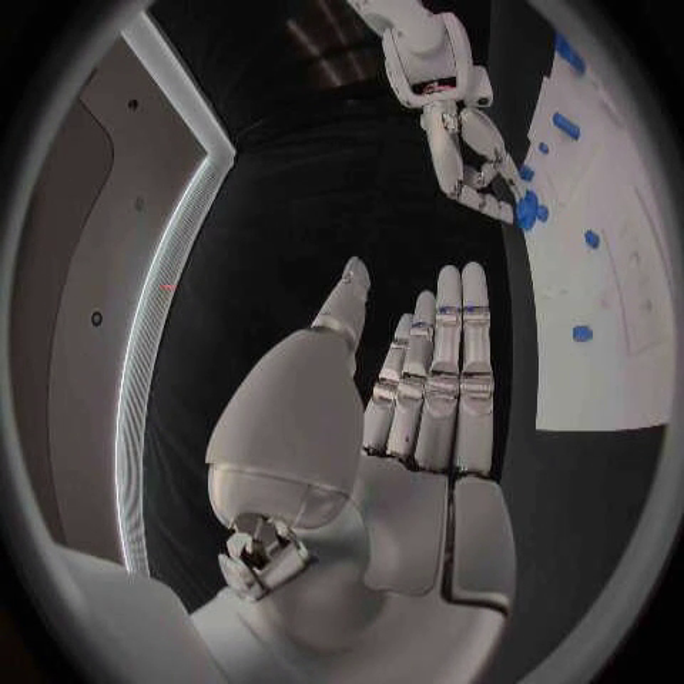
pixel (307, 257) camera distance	821 mm.
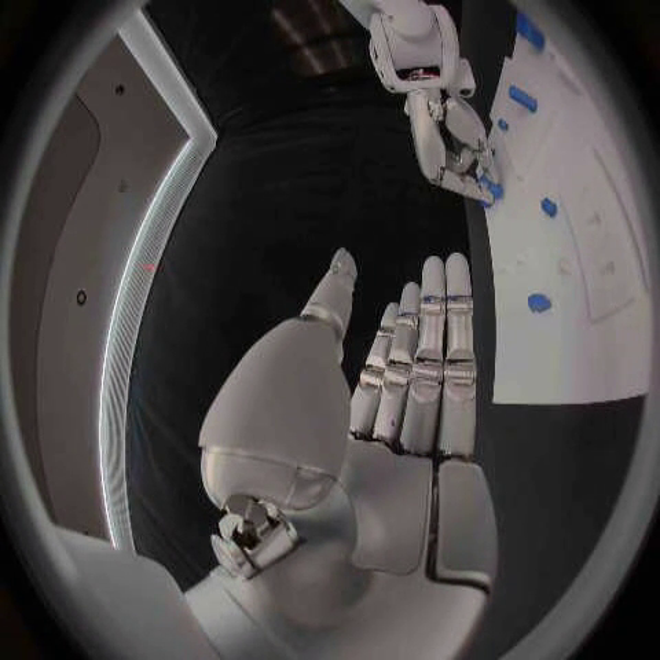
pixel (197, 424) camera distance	640 mm.
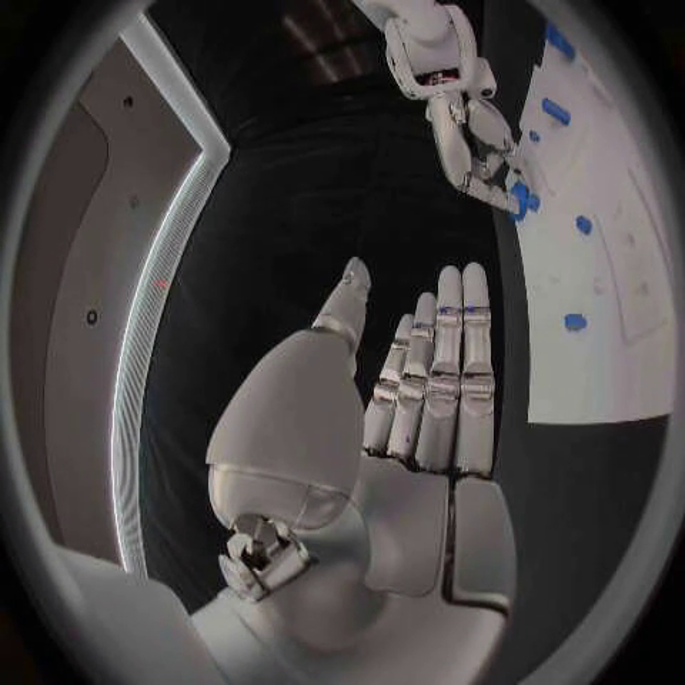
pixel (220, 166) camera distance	1118 mm.
